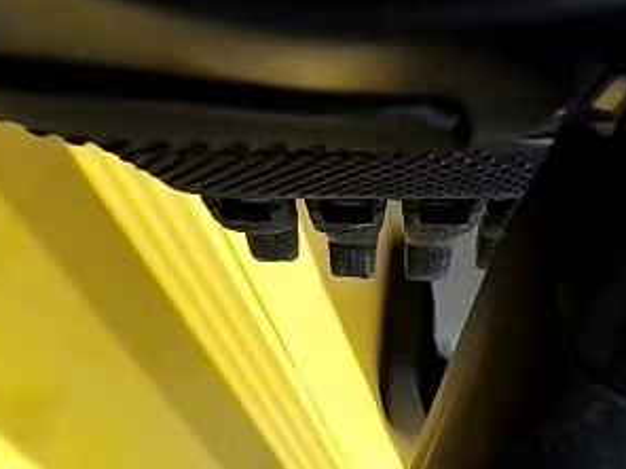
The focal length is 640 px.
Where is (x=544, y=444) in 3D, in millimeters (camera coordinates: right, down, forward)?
(23, 21, 60)

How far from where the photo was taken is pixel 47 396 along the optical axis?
74.6 cm

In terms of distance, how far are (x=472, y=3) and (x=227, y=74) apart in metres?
0.023

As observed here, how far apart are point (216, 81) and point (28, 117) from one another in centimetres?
2.1

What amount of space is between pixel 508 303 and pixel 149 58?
0.041m

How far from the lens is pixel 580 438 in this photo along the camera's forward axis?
0.059 m

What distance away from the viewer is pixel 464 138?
0.062 m

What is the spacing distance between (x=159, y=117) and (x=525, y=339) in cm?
4.3

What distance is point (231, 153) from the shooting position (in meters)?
0.081

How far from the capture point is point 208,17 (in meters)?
0.056

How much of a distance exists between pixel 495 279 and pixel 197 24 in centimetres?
3.7

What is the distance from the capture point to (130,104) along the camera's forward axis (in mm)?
67

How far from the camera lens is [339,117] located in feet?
0.209

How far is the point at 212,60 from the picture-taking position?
2.39 inches

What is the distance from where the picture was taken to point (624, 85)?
0.184ft

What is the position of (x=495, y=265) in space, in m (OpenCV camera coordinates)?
(0.020, 0.003, 0.068)

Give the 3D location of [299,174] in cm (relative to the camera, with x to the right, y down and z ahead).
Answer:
(-0.2, -0.8, 8.7)

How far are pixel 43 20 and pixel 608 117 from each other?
5.0cm
